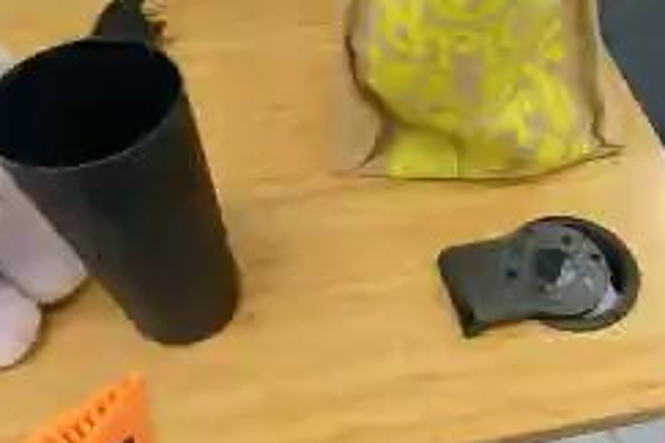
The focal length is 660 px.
Give three numbers, x, y, z, in inches: the position of the black cup relative to the camera, with axes x right, y down, z forward.
=> -6.5, -2.8, 13.5
